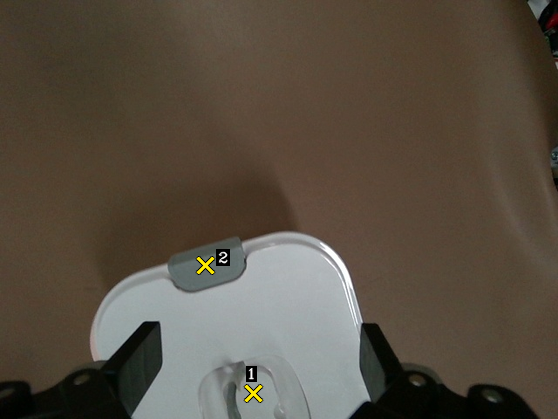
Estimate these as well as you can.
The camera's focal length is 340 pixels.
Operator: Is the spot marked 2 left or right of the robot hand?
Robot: left
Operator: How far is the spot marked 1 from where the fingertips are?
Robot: about 18.0 cm
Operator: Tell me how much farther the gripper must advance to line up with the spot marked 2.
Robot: about 12.3 cm
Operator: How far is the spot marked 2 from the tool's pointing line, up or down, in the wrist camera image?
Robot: 0.8 cm up
